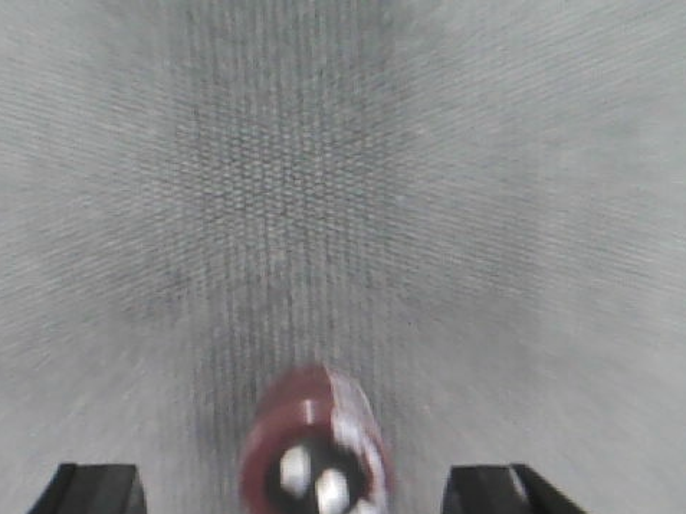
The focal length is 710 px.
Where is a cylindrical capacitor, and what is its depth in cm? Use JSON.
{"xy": [315, 471], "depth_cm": 14.4}
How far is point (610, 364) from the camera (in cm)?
17.9
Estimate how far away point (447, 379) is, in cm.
18.1
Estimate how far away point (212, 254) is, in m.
0.177
